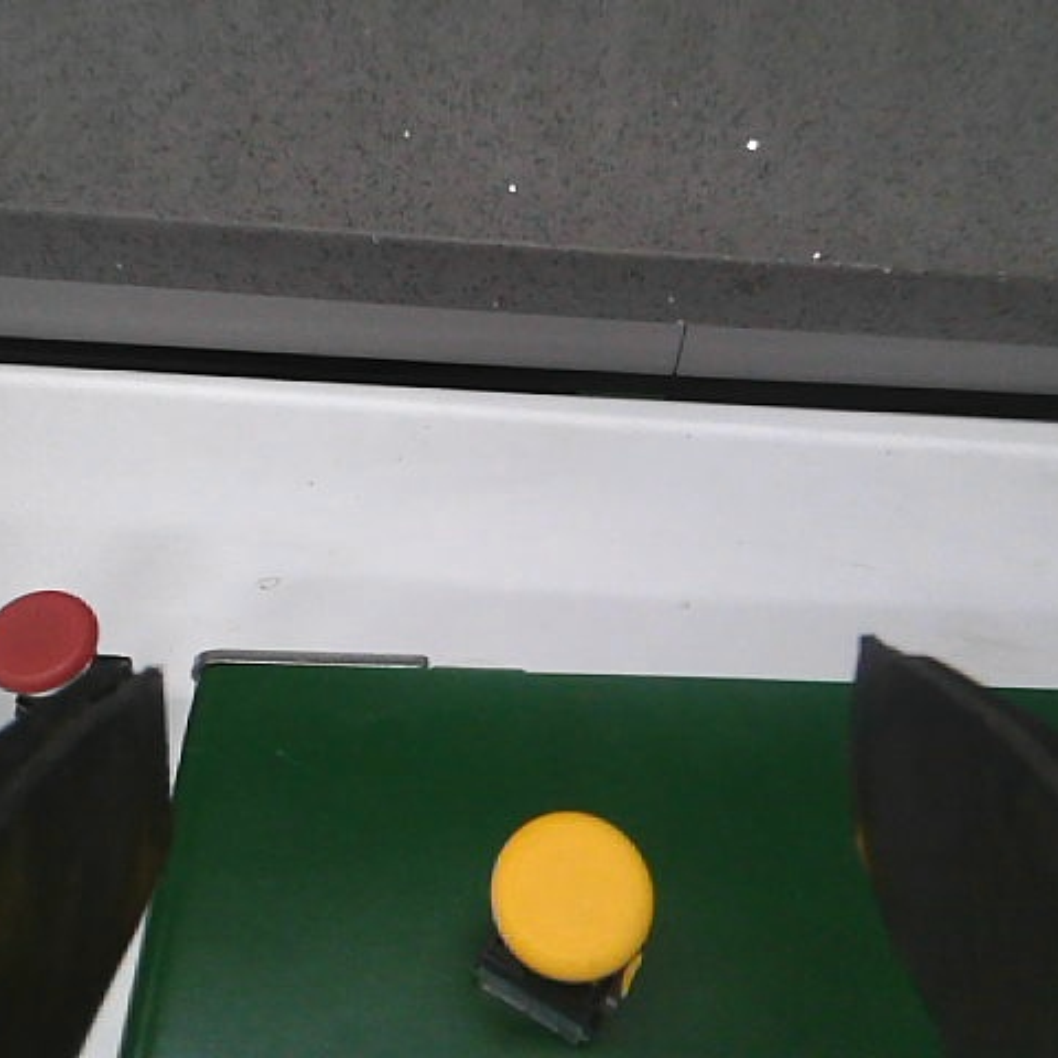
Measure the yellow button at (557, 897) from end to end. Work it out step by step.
True size ~ 4.0 cm
Endpoints: (492, 897), (653, 897)
Size in the image = 653 - 492 = 161 px
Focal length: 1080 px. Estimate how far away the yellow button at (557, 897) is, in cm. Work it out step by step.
Distance from the camera = focal length * true size / size in the image = 1080 * 4.0 / 161 = 26.8 cm
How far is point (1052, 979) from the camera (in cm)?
7.8
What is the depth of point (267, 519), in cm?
48.6
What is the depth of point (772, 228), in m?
0.468
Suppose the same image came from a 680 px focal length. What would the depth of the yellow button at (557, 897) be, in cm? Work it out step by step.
Distance from the camera = focal length * true size / size in the image = 680 * 4.0 / 161 = 16.9 cm
